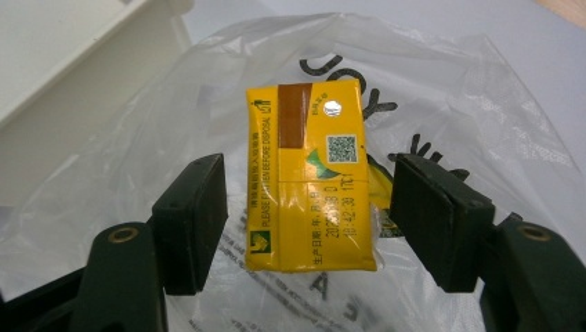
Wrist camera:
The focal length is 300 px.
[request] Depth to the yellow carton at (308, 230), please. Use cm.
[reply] The depth is 9.2cm.
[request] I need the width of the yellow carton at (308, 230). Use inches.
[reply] That'd be about 1.5in.
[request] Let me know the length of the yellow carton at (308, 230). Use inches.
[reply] Best guess, 2.4in.
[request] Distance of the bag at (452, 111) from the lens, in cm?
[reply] Roughly 16.2cm.
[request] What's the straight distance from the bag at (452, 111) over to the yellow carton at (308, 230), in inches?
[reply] 4.7in
